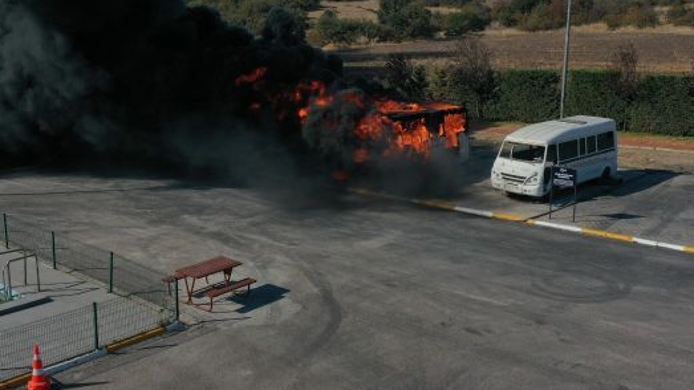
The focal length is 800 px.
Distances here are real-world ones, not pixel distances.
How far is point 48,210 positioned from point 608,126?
15573mm

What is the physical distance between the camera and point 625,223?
19776 mm

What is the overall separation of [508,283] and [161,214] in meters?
9.03

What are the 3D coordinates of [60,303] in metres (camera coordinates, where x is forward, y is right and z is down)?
(13.94, -5.13, 1.94)

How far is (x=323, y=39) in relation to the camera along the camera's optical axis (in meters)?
63.9

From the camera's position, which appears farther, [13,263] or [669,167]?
[669,167]

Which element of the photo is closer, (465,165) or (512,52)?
(465,165)

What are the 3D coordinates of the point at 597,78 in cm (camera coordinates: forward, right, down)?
(3218, 984, -460)

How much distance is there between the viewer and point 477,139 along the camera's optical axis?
30.8 metres

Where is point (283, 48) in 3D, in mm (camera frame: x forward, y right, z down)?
(23932, -1934, -4452)

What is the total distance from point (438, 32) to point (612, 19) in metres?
13.6

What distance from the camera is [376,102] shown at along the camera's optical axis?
2258 cm

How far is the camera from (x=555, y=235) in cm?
1887

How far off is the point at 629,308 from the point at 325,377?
6071mm

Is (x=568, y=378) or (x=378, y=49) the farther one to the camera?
(x=378, y=49)

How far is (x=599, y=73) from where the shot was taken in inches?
1268

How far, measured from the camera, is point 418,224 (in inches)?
768

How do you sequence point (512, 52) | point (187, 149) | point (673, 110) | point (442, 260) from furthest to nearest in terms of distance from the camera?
point (512, 52) → point (673, 110) → point (187, 149) → point (442, 260)

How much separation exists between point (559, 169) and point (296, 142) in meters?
7.46

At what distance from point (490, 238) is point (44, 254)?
990 cm

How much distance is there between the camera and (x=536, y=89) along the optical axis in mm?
33488

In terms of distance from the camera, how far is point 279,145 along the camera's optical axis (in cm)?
2372

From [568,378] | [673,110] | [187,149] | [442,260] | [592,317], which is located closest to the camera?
[568,378]
